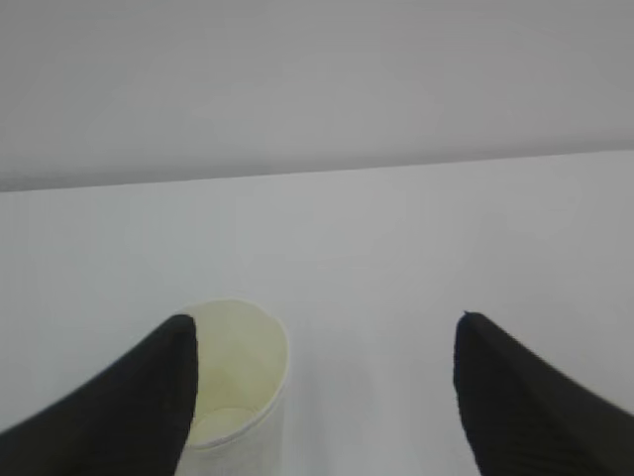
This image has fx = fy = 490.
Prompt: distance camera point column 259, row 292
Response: From where the picture was taken, point column 259, row 292 is about 35.8 centimetres away.

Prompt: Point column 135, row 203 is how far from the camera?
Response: Judging by eye, point column 135, row 203 is 43.8 centimetres from the camera.

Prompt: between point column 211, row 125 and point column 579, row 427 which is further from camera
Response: Between point column 211, row 125 and point column 579, row 427, the more distant from the lens is point column 211, row 125.

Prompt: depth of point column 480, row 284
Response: Looking through the camera, point column 480, row 284 is about 37.0 centimetres away.

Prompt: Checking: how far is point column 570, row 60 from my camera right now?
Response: Along the camera's viewing axis, point column 570, row 60 is 44.9 centimetres out.

